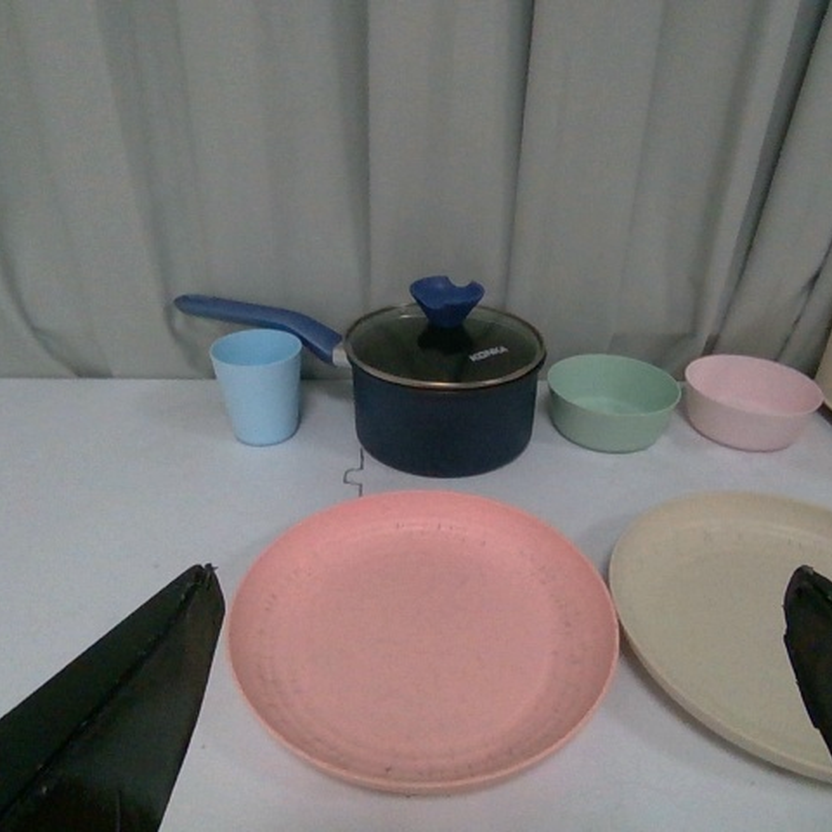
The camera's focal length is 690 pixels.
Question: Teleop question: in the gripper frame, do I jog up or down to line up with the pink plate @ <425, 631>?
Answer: down

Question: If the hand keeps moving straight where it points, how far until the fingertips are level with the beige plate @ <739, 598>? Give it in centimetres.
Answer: 25.7 centimetres

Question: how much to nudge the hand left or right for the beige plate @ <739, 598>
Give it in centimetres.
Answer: right 19.8 centimetres

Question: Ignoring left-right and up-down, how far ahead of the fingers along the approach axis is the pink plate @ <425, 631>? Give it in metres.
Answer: 0.233 metres

